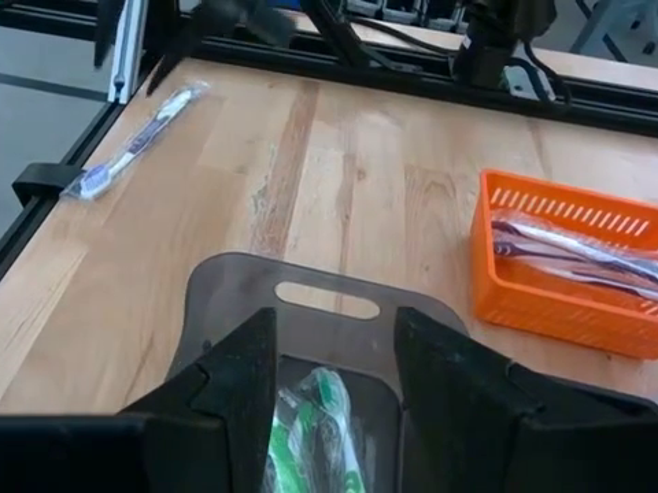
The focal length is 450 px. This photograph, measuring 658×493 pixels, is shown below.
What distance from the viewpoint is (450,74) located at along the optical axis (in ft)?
1.712

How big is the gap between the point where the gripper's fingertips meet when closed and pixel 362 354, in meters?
0.164

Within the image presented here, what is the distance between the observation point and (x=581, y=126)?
0.522 metres

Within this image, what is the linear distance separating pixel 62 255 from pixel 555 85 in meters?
0.529

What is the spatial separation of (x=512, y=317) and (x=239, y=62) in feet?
1.286

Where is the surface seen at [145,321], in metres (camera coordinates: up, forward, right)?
(-0.049, 0.279, -0.120)

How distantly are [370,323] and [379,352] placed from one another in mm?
27

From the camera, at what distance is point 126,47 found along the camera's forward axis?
0.424 meters

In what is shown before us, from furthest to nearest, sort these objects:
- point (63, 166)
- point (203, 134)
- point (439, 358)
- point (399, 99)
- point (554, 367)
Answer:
point (399, 99) → point (203, 134) → point (63, 166) → point (554, 367) → point (439, 358)

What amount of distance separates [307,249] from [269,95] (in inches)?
8.44

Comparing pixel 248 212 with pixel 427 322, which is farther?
pixel 248 212

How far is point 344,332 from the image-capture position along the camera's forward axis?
253 mm

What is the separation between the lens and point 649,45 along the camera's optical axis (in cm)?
292.0

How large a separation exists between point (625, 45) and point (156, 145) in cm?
336.9

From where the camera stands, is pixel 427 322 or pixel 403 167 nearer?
pixel 427 322

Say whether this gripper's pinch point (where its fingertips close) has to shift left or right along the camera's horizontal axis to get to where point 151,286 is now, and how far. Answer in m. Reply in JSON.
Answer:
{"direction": "left", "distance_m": 0.124}

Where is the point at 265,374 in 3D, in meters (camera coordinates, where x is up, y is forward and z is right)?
(-0.024, 0.083, -0.012)

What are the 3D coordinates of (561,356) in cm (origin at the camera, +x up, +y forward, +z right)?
(-7.5, 31.4, 15.7)

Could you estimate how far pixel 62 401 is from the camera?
238 mm

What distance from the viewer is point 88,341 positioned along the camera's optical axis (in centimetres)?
26.4

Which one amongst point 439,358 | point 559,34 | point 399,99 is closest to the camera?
point 439,358

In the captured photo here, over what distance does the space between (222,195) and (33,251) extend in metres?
0.147

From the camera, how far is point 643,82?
1.957ft

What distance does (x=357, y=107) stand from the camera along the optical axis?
1.573 feet

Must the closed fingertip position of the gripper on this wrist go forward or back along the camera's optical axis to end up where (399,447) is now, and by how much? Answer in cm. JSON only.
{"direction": "forward", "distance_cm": 14.6}

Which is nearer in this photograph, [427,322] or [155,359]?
[427,322]

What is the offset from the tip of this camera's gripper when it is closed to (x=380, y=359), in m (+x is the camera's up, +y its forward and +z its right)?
(-0.049, 0.159, 0.029)
